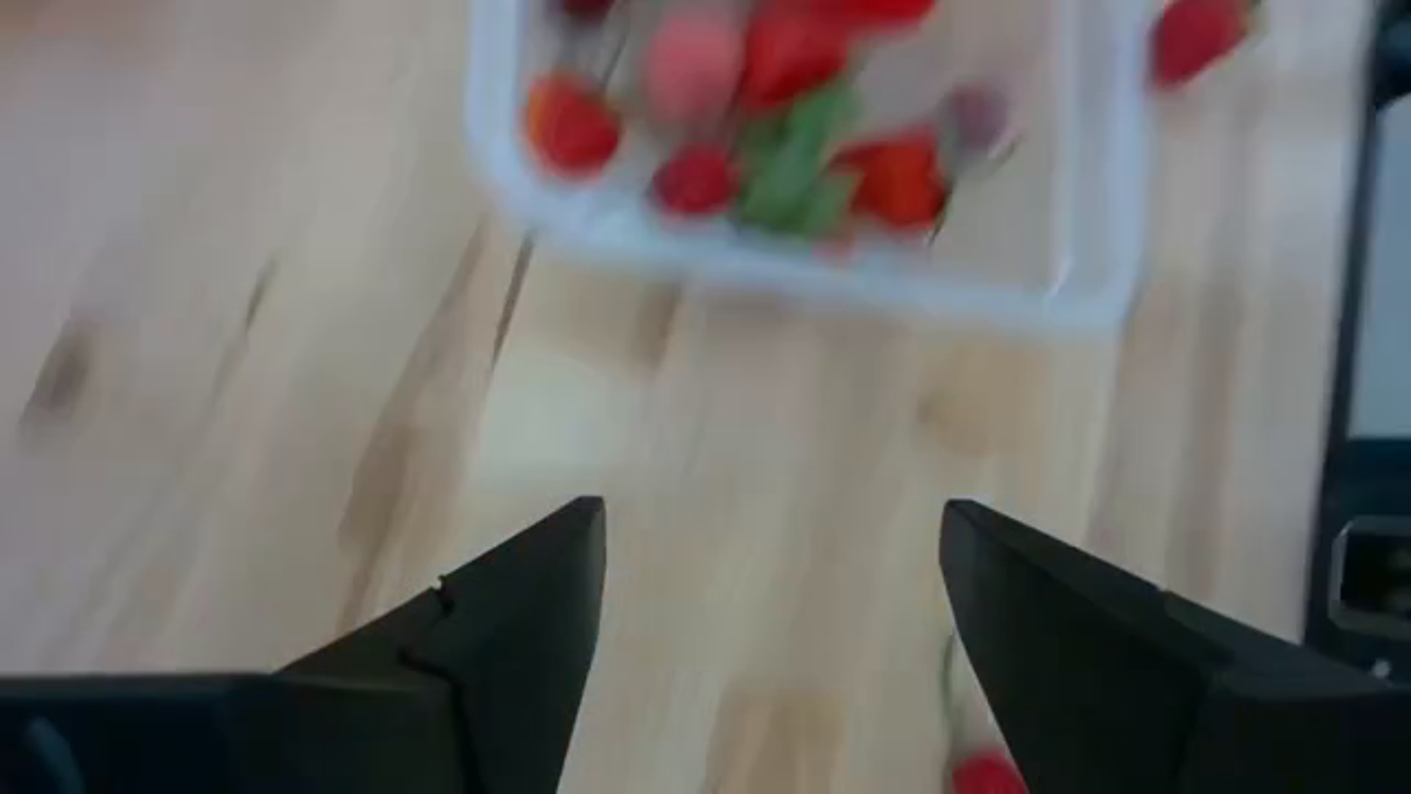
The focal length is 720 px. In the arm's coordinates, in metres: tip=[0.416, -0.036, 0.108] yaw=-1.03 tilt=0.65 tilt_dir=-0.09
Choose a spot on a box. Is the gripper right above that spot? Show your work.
Box: pixel (1059, 221)
Going straight down, the gripper lands at: (607, 526)
Error right in the image ≈ 0.171 m
Error up in the image ≈ 0.114 m
Image right, in the arm's axes = (cos(yaw), sin(yaw)) = (cos(-1.03), sin(-1.03)) = (0.515, -0.857)
Image up, in the arm's axes = (-sin(yaw), cos(yaw)) = (0.857, 0.515)
Move = error right × image right + error up × image up = 0.171 × (0.515, -0.857) + 0.114 × (0.857, 0.515) = (0.186, -0.088) m
Goal = tip + move = (0.416, -0.036) + (0.186, -0.088) = (0.602, -0.124) m
Distance to move = √(0.186² + (-0.088)²) = 0.206 m
Lined up (within 0.02 m)? 0.206 ≥ 0.02, so no
